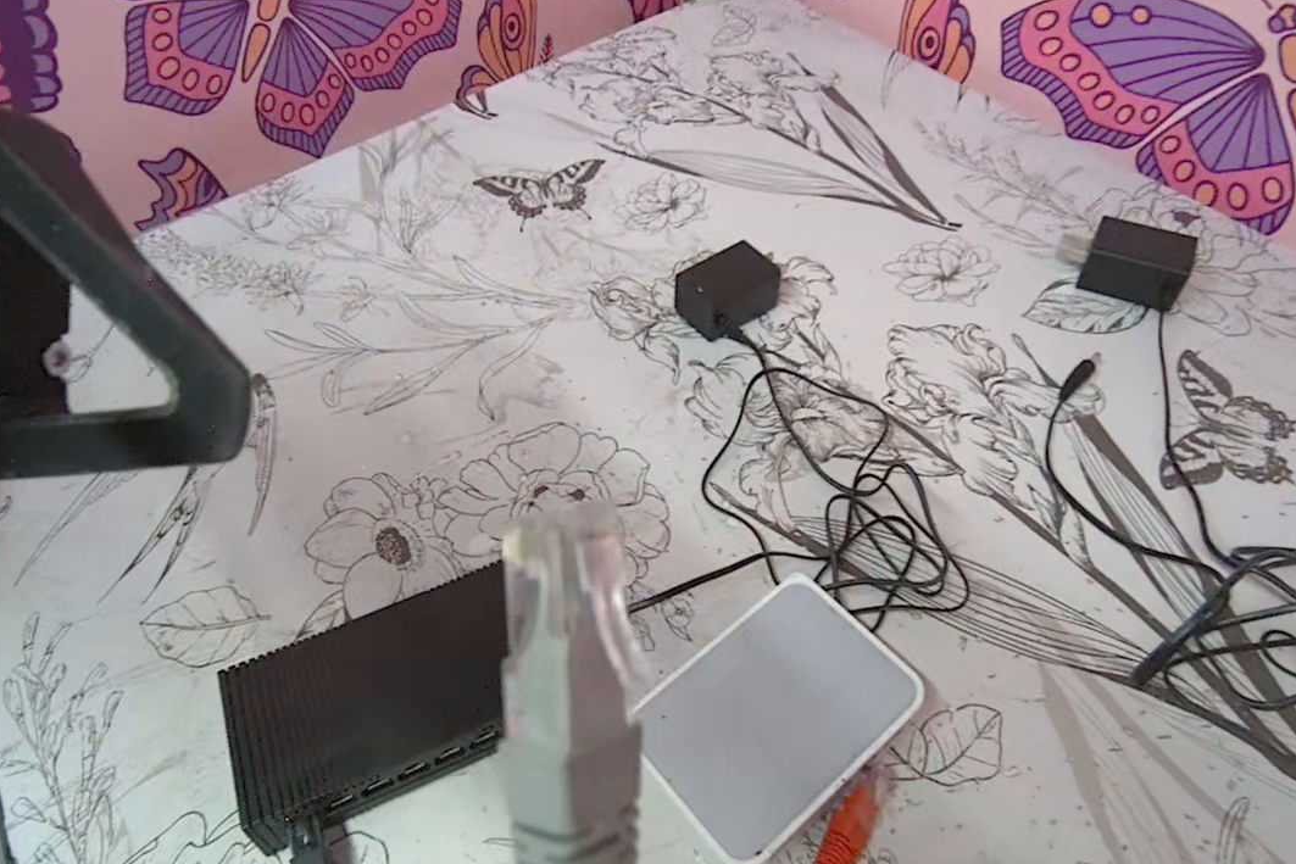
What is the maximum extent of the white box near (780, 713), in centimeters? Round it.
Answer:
10 centimeters.
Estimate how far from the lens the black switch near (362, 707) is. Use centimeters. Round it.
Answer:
32 centimeters.
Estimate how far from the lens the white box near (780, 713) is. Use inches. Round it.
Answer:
12 inches.
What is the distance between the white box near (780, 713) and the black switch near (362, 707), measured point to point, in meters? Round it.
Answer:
0.16 meters.
